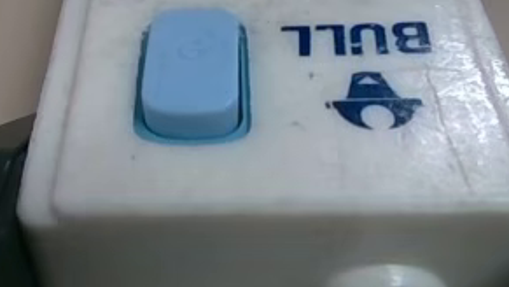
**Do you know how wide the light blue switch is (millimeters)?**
11 mm

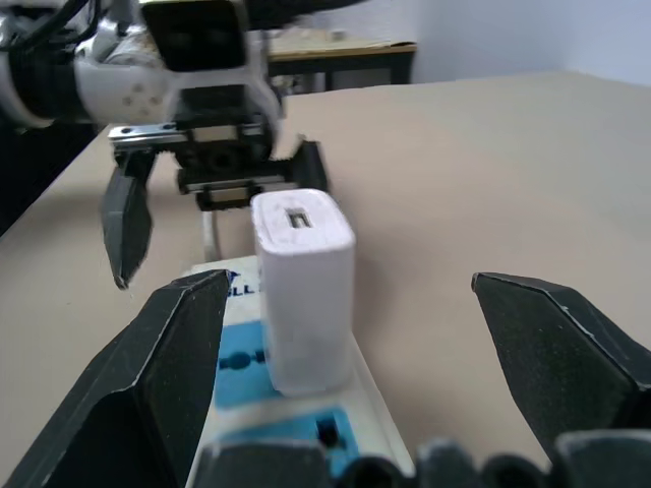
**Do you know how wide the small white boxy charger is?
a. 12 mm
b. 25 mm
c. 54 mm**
b

